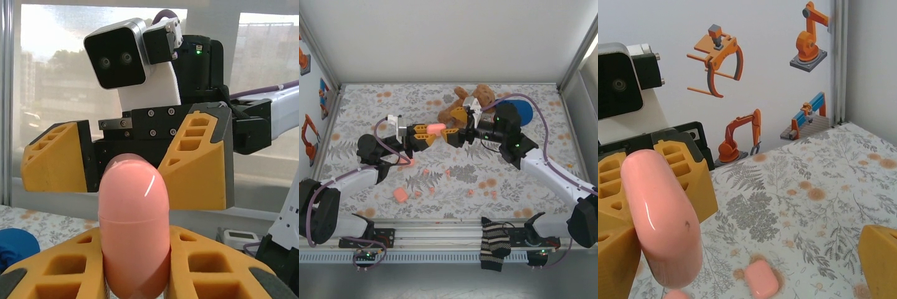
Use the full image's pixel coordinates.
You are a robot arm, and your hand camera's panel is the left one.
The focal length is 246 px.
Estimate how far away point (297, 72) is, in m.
0.723
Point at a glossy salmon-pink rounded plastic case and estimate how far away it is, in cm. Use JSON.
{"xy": [134, 231], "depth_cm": 6.4}
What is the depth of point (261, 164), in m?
0.783
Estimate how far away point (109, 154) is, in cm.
21.0
